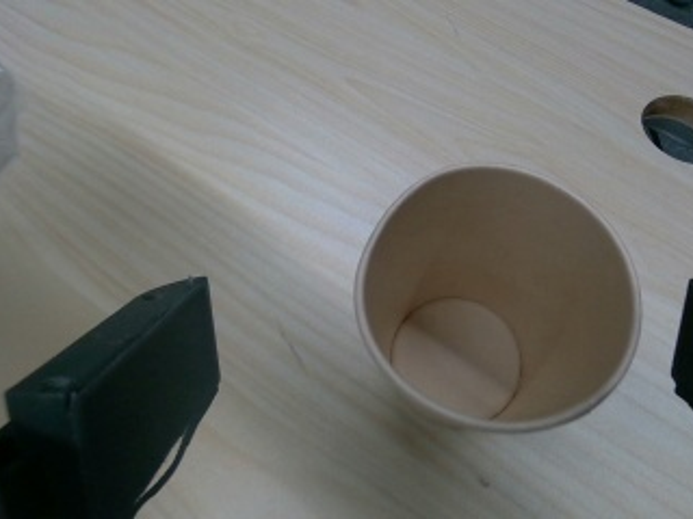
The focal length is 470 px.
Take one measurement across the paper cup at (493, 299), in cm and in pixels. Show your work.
True size ≈ 7.3 cm
Edges: (396, 202), (597, 403)
Size in pixels = √((597 − 396)² + (403 − 202)²) = 284 px
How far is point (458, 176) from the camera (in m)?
0.14
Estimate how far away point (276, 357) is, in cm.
19.3
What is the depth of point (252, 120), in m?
0.25
